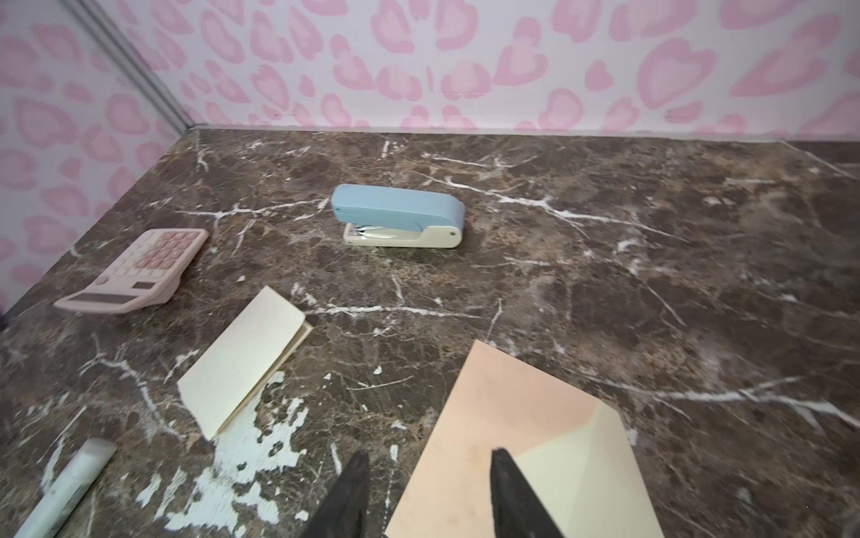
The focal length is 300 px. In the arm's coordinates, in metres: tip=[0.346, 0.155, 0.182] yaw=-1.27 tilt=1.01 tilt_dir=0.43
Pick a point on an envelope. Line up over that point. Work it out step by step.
Envelope: at (512, 419)
Spot straight below the gripper: (469, 450)
Error right in the picture ≈ 0.037 m
Error up in the picture ≈ 0.020 m
Picture right, in the arm's axes = (cos(yaw), sin(yaw)) = (cos(-1.27), sin(-1.27)) = (0.296, -0.955)
Picture up, in the arm's axes = (-sin(yaw), cos(yaw)) = (0.955, 0.296)
Move = error right × picture right + error up × picture up = 0.037 × (0.296, -0.955) + 0.020 × (0.955, 0.296) = (0.030, -0.029) m
Goal = tip + move = (0.346, 0.155) + (0.030, -0.029) = (0.376, 0.126) m
Distance to move = √(0.030² + (-0.029)²) = 0.042 m
Lined up to begin with (within 0.02 m)? 0.042 ≥ 0.02, so no
